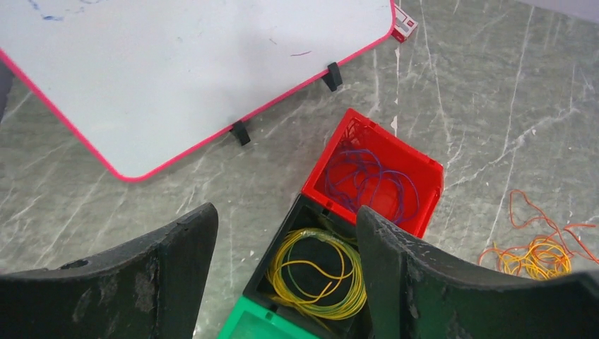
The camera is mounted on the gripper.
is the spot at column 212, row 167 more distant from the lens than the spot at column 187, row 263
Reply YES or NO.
YES.

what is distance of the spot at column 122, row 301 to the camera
6.8cm.

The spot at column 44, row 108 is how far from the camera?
36.7cm.

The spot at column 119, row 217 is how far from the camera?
36.4cm.

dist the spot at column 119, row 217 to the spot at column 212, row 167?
12.4cm.

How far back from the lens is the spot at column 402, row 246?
9.1cm.

